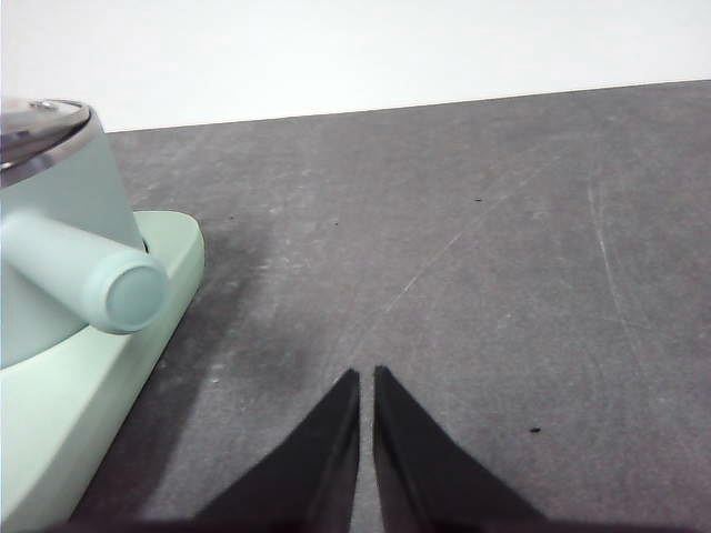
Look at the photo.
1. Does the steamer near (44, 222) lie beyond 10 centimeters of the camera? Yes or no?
yes
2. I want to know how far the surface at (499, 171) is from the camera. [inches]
The surface at (499, 171) sits about 19.3 inches away.
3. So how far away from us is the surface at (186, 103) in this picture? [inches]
I'd estimate 27.8 inches.
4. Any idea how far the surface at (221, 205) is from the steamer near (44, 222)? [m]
It comes to 0.277 meters.
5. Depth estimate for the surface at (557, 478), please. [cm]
Close to 22.1 centimeters.
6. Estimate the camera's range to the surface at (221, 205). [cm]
I'd estimate 48.6 centimeters.
